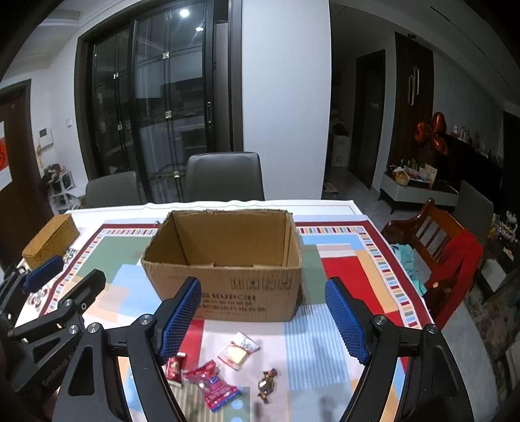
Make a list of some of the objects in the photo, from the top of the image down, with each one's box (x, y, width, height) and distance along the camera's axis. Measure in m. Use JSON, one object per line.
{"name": "red balloon", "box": [414, 122, 17, 22], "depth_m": 1.628}
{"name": "dark grey chair", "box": [185, 152, 79, 50], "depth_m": 0.926}
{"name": "dark grey chair", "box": [82, 171, 60, 37], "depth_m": 0.761}
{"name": "brown cardboard box", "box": [142, 210, 160, 112], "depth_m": 0.435}
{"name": "teal cloth", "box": [391, 244, 36, 52], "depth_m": 0.636}
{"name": "red wrapped candy", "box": [165, 352, 21, 36], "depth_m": 0.234}
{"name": "dark wrapped candy", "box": [258, 368, 20, 36], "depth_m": 0.219}

